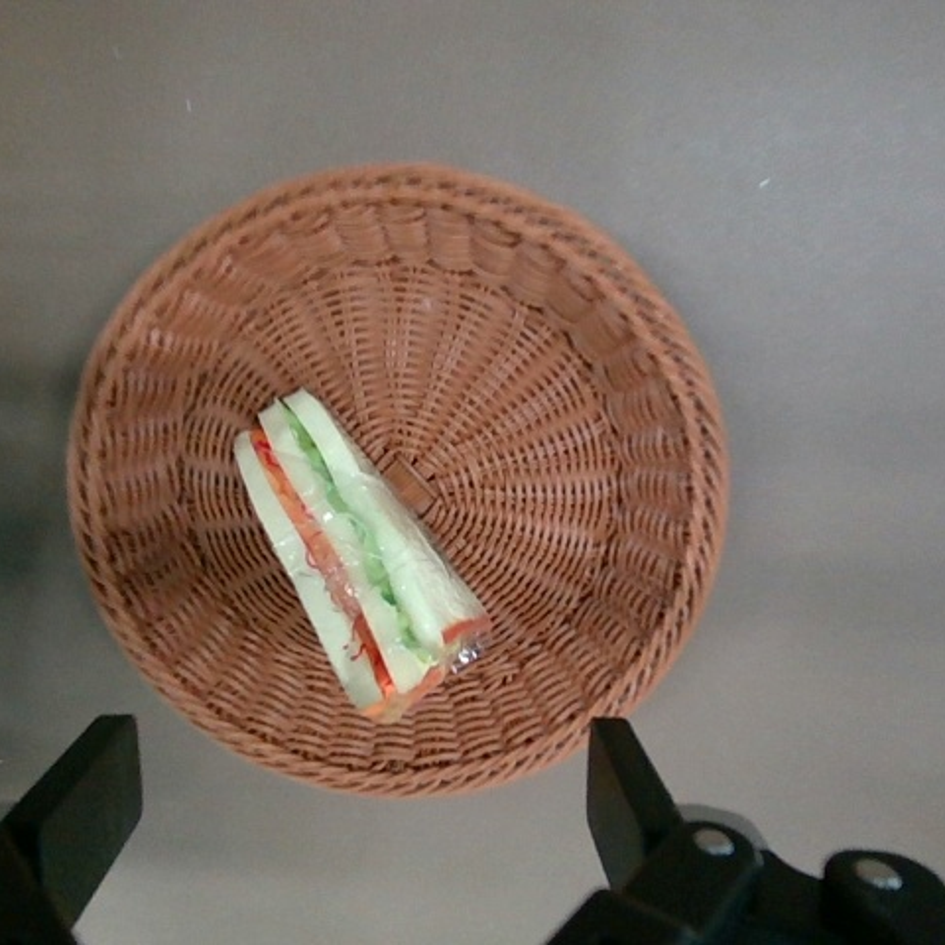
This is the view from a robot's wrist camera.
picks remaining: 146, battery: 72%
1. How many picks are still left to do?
146 picks
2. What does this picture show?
A wrapped sandwich lies in a round woven basket on a plain grey surface, with black gripper fingers at the bottom edge of the view.
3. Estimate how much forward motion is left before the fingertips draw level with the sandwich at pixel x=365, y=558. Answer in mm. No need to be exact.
roughly 144 mm
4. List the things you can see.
A wrapped sandwich, a round wicker basket, a grey surface and two black gripper fingers.
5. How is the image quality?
The picture is a little soft and grainy, with dim, even lighting.
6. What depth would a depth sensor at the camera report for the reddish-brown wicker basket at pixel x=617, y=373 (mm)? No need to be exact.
roughly 347 mm
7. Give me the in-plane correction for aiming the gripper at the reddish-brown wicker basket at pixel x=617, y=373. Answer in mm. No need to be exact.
100 mm right, then 71 mm up
